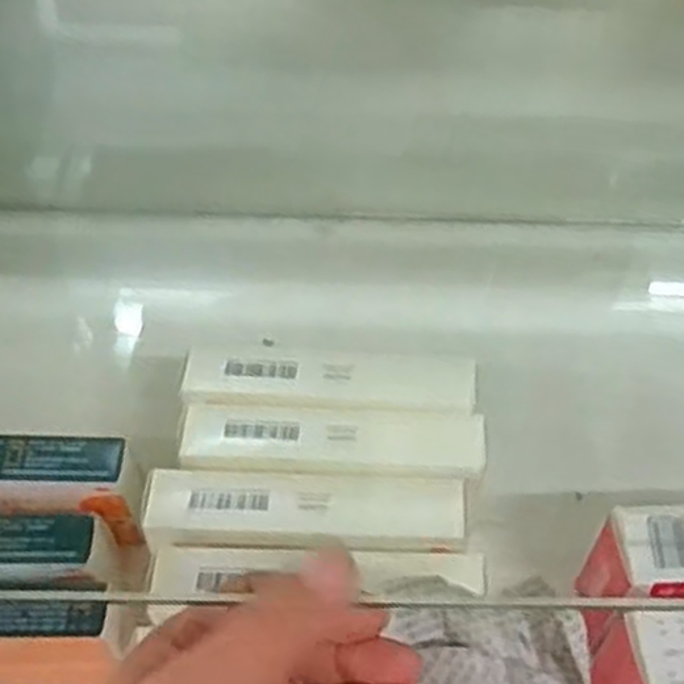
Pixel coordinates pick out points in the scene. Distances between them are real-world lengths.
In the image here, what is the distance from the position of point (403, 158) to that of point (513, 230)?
0.242 metres

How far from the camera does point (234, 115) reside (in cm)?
91.9

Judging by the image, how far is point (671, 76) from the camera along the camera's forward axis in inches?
35.32

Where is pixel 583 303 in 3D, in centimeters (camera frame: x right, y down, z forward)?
(17.1, -2.8, 68.9)

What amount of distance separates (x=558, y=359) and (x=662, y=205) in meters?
0.450

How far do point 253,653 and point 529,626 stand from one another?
0.430 feet

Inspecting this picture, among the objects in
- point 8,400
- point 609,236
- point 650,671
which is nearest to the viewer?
point 650,671

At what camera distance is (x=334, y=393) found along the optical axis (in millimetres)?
507

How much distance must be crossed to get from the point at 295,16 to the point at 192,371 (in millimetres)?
458

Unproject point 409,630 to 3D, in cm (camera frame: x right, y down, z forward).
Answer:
(2.4, 9.9, 34.2)

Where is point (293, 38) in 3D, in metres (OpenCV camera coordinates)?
(-0.042, -0.270, 0.867)

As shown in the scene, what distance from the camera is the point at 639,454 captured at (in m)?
0.658

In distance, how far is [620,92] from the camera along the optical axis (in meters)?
0.896

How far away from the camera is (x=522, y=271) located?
0.697 m

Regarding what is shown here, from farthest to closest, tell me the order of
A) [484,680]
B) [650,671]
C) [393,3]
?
[393,3]
[650,671]
[484,680]

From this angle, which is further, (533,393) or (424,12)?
(424,12)

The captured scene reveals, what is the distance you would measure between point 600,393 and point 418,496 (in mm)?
239

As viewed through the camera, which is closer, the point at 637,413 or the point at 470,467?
the point at 470,467

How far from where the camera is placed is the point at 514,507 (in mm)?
607

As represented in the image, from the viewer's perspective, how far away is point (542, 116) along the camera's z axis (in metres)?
0.895

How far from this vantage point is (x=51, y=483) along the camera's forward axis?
52.3cm

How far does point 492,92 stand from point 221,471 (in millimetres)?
534

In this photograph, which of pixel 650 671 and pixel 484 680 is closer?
pixel 484 680
